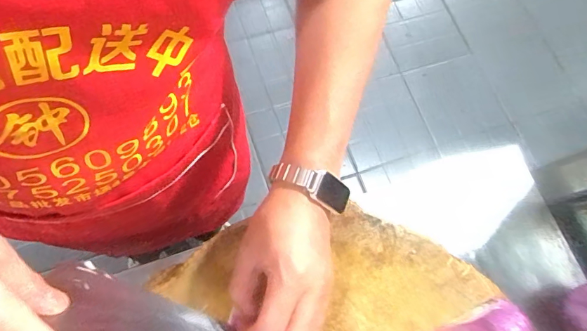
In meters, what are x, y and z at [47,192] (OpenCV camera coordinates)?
(-0.177, 0.019, 0.283)

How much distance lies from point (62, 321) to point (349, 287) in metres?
0.23

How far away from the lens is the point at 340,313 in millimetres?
369

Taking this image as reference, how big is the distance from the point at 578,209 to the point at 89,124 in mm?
648

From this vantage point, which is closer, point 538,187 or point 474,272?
point 474,272

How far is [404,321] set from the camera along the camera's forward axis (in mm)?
372

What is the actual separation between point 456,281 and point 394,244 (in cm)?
6.0

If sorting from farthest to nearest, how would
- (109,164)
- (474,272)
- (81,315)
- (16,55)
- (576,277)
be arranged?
(576,277) > (474,272) > (109,164) > (81,315) > (16,55)

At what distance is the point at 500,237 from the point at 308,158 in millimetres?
393

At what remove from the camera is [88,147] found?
258 millimetres

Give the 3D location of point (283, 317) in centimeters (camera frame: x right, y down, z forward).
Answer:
(-0.8, 10.5, 29.0)

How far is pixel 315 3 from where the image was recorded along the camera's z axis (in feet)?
1.16

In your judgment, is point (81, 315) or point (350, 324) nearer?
point (81, 315)

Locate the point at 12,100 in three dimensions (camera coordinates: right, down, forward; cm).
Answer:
(-14.2, -3.3, 19.6)

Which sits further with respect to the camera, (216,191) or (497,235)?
(497,235)

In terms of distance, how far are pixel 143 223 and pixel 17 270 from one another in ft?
0.76

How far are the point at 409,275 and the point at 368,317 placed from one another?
5.2cm

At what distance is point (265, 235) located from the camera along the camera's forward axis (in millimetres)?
311

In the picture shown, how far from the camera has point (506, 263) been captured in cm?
60.2

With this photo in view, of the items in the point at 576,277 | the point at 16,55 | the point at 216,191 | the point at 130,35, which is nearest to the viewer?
the point at 16,55

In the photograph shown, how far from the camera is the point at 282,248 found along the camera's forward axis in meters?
0.30

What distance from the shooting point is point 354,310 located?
37.2 centimetres

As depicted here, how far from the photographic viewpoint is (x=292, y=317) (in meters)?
0.29
